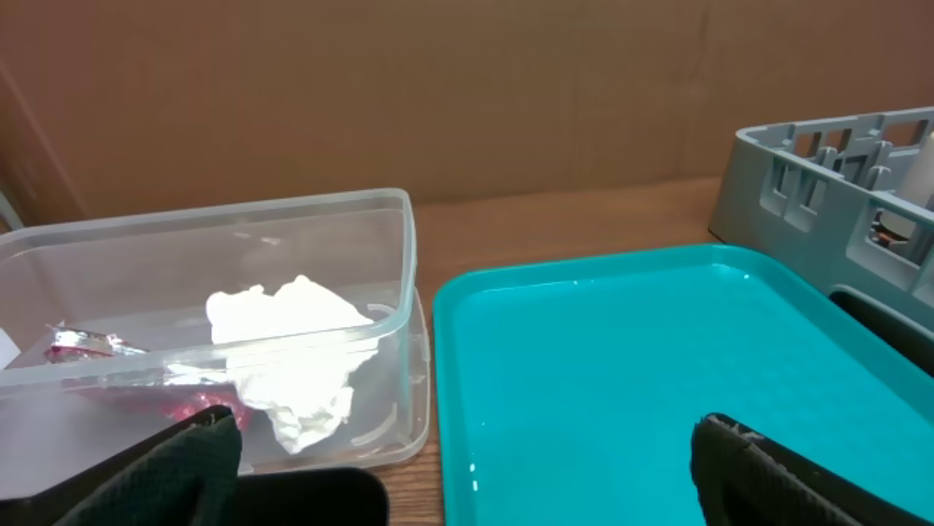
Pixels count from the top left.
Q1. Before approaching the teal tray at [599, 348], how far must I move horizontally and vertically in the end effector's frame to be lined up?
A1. 3.9 inches to the right and 5.5 inches down

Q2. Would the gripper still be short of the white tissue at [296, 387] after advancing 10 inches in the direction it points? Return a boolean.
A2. false

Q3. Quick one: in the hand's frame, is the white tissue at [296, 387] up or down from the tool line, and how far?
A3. 4.7 inches down

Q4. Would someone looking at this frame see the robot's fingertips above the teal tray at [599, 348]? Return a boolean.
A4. false

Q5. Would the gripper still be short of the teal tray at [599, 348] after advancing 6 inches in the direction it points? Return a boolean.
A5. true

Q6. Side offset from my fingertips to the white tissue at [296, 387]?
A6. 4.0 inches to the left

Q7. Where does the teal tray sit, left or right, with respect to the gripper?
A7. right

